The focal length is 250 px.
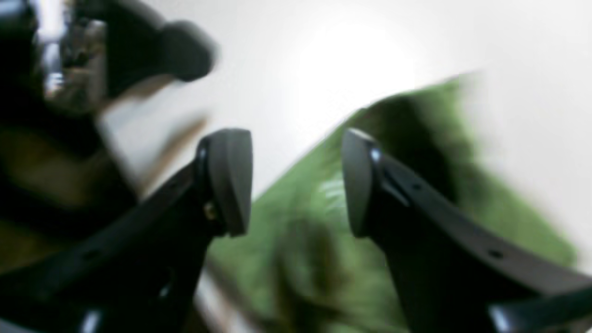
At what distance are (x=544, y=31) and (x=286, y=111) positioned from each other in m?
0.28

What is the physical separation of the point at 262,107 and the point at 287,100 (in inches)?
0.98

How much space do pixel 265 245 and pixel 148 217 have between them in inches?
5.91

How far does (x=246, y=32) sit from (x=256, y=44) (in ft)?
0.06

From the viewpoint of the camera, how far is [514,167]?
22.1 centimetres

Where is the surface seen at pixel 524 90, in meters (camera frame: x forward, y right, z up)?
(0.237, 0.215, 0.072)

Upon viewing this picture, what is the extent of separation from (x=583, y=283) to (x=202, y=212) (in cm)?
9.2

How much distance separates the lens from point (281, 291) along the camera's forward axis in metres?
0.20

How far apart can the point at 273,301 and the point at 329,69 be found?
211 millimetres

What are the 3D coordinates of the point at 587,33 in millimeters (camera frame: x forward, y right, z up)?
(251, 296, 137)

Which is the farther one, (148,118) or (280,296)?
(148,118)

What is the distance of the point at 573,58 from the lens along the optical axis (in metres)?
0.24

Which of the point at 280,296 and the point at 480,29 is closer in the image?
the point at 280,296

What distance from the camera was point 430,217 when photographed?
0.210 feet

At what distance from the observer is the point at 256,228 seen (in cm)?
21.1

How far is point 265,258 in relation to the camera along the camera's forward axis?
0.668 ft

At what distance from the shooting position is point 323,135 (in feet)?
0.76

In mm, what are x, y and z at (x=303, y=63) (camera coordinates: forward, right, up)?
(249, 7, 101)

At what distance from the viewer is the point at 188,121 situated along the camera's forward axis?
250mm

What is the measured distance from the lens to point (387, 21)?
259 mm
